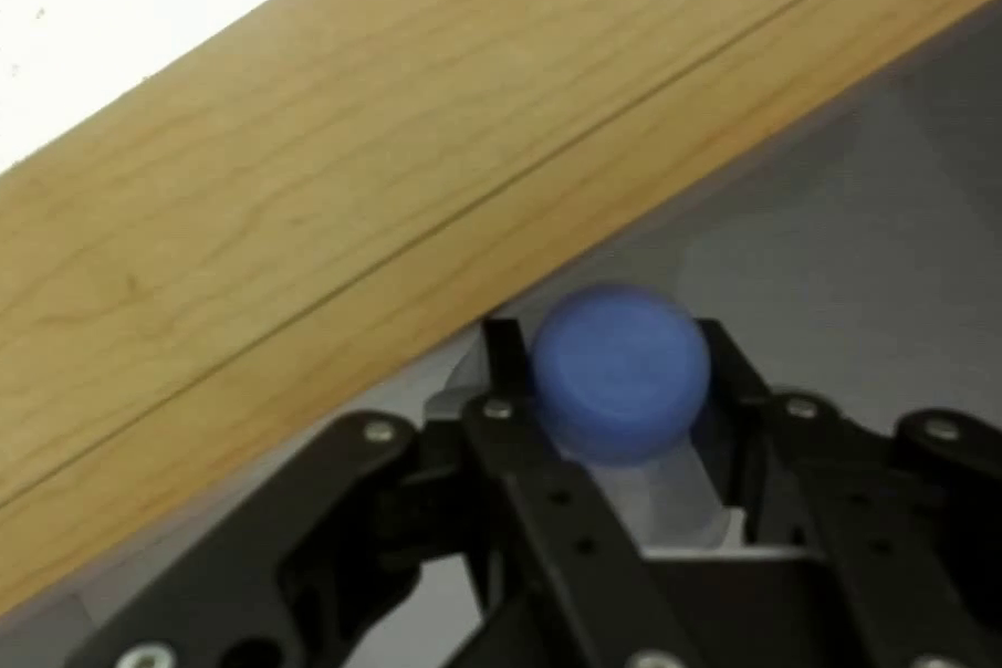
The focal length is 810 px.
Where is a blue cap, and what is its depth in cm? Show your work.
Position in the image: (618, 344)
Endpoints: (620, 284), (620, 463)
Size in pixels = 463 − 284 = 179 px
True size ≈ 3.3 cm
Distance from the camera = focal length × true size ÷ size in pixels = 810 × 3.3 ÷ 179 = 14.9 cm
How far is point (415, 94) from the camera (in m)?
0.135
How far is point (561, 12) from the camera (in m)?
0.133
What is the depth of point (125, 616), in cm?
8.5
